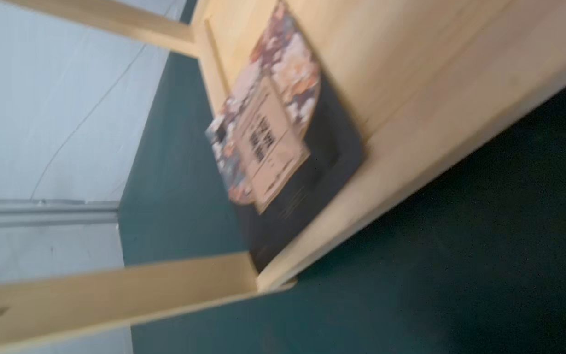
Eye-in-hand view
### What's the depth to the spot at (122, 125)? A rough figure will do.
About 44 cm.

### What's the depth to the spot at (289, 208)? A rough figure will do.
About 13 cm.

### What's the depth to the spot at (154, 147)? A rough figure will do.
About 37 cm.

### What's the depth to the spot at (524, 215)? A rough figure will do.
About 9 cm.

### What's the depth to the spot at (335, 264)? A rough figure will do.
About 14 cm.

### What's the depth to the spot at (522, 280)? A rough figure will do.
About 8 cm.

